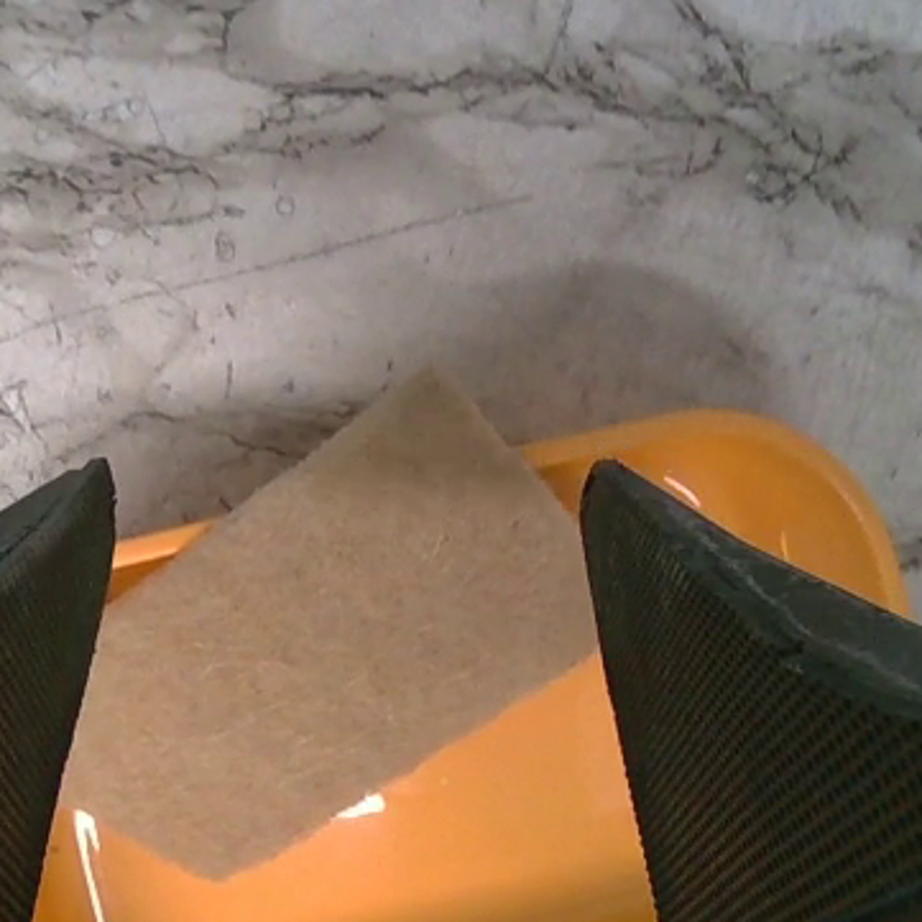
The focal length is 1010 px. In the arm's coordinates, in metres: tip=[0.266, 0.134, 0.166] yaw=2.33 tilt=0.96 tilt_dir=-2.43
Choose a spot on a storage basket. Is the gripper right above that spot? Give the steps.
Storage basket: pixel (767, 483)
Going straight down, the gripper lands at: (318, 482)
Gap right in the image ≈ 0.119 m
Gap up in the image ≈ -0.003 m
Image right, in the arm's axes = (cos(yaw), sin(yaw)) = (cos(2.33), sin(2.33)) = (-0.688, 0.725)
Image up, in the arm's axes = (-sin(yaw), cos(yaw)) = (-0.725, -0.688)
Move = gap right × image right + gap up × image up = 0.119 × (-0.688, 0.725) + (-0.003) × (-0.725, -0.688) = (-0.080, 0.088) m
Target = tip + move = (0.266, 0.134) + (-0.080, 0.088) = (0.186, 0.222) m
Length of the move = √((-0.080)² + 0.088²) = 0.119 m
Lined up (within 0.02 m)? 0.119 ≥ 0.02, so no
